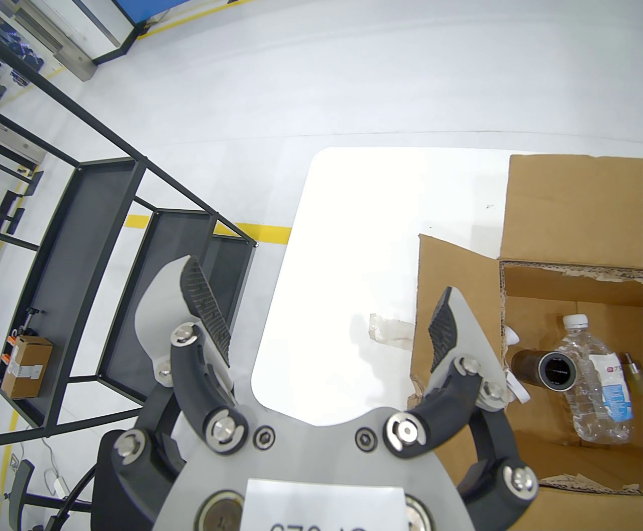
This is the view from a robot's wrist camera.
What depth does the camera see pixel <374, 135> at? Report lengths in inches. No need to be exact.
It's roughly 50 in from the lens.

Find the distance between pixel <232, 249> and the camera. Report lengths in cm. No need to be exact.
It's roughly 124 cm from the lens.

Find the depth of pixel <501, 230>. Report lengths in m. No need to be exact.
Maybe 0.43 m.

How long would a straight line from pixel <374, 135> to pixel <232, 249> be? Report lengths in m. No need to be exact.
Around 0.97 m, point to point.

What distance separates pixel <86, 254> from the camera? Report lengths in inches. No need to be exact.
The depth is 26 in.

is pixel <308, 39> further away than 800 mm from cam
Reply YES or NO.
YES

